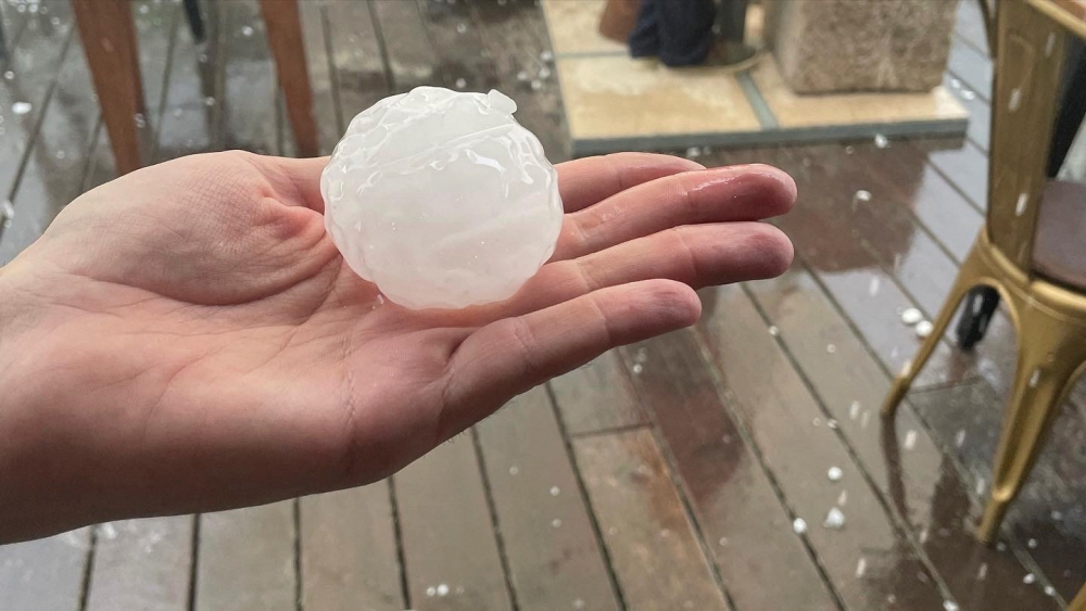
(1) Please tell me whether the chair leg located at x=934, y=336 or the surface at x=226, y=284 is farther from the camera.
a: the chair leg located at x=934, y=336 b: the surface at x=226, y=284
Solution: a: the chair leg located at x=934, y=336
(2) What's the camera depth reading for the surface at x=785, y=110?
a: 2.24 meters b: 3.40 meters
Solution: b: 3.40 meters
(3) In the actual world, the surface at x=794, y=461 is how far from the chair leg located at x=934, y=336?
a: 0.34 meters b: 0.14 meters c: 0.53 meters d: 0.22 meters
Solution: a: 0.34 meters
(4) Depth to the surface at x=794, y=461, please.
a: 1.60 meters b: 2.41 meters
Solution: b: 2.41 meters
